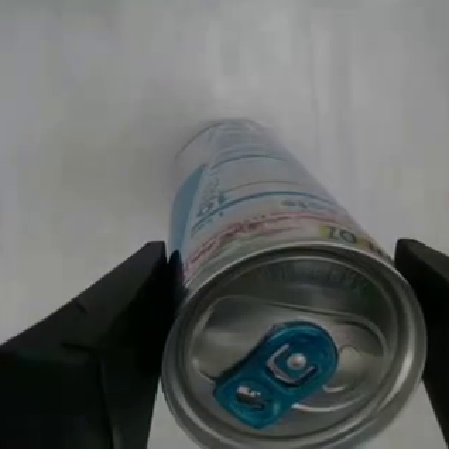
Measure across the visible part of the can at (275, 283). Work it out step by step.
Physical size ≈ 4.1 cm
Endpoints: (184, 283), (407, 283)
Size in the image = 407 − 184 = 223 px
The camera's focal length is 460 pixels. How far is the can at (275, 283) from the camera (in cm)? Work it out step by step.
Distance from the camera = focal length × physical size / size in the image = 460 × 4.1 / 223 = 8.5 cm
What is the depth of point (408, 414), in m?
0.25
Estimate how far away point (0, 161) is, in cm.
20.6
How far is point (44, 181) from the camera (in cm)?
21.0
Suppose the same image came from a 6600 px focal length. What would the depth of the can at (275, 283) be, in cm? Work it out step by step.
Distance from the camera = focal length × physical size / size in the image = 6600 × 4.1 / 223 = 121.3 cm
